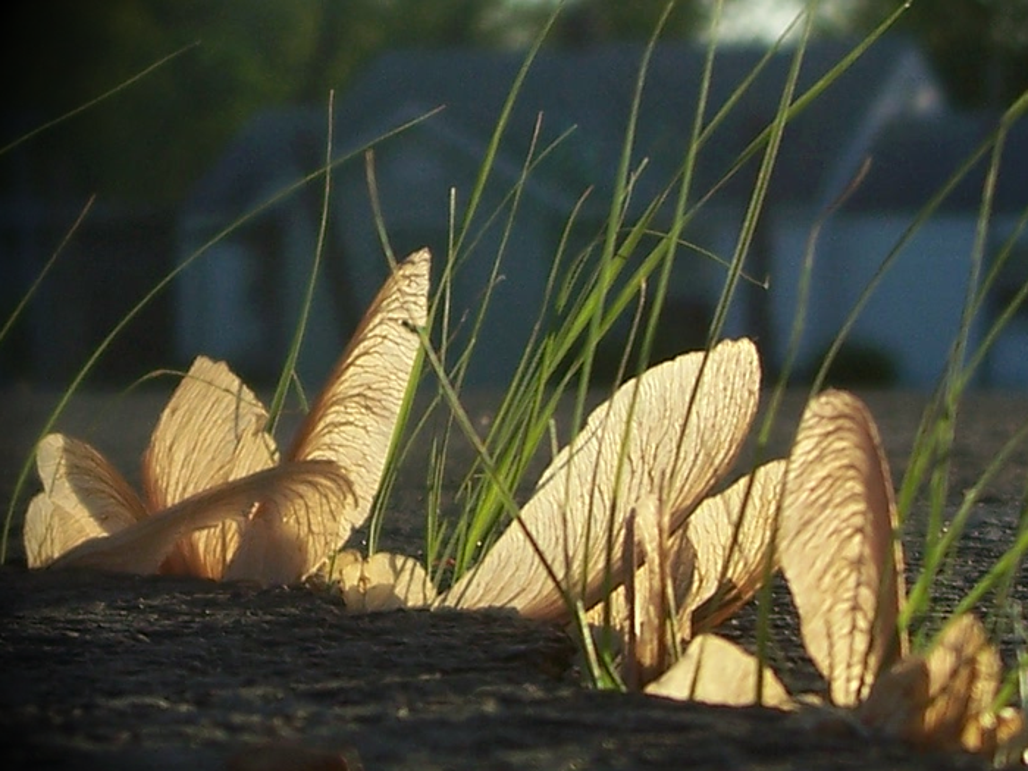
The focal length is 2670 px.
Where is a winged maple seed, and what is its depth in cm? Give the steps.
Location: (610, 483)
Edge pixels: (369, 607), (757, 360)
Size in the image = √((757 - 369)² + (607 - 360)²) = 460 px
Real size ≈ 4.2 cm
Depth = focal length · real size / size in the image = 2670 · 4.2 / 460 = 24.4 cm
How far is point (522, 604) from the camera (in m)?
0.245
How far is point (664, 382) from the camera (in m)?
0.247
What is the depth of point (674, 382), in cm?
24.7
